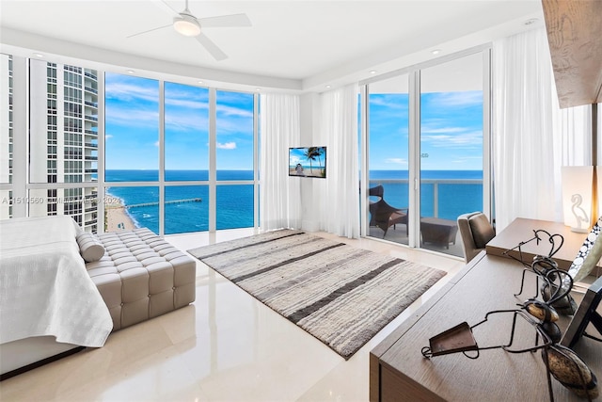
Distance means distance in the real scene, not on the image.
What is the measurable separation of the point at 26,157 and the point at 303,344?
15.6 ft

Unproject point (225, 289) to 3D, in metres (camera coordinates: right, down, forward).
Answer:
(-0.80, 0.93, 2.83)

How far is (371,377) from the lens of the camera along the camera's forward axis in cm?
67

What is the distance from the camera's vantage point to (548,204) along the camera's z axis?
2746mm

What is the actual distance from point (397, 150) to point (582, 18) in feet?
12.3

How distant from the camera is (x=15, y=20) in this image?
3.02 meters

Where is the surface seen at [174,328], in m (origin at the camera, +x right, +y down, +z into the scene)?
(-1.00, 1.01, 2.14)

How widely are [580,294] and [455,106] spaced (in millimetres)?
3294

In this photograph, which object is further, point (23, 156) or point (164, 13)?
point (23, 156)

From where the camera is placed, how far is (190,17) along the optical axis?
2.29 meters

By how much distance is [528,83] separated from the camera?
284cm

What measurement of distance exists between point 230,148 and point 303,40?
3.19 m

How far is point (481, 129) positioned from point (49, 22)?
5.30 metres

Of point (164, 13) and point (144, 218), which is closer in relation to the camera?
point (164, 13)

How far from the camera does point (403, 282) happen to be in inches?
116

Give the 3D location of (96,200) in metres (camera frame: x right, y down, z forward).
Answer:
(-3.35, -0.02, 4.41)

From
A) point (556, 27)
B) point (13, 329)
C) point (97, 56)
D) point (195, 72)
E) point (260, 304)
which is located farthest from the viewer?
point (195, 72)

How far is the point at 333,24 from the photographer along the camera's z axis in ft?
10.3

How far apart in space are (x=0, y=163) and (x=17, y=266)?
3427 millimetres

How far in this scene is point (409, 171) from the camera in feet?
13.5

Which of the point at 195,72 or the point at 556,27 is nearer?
the point at 556,27

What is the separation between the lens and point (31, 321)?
164 cm

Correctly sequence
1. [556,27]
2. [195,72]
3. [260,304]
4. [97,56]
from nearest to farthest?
[556,27] < [260,304] < [97,56] < [195,72]
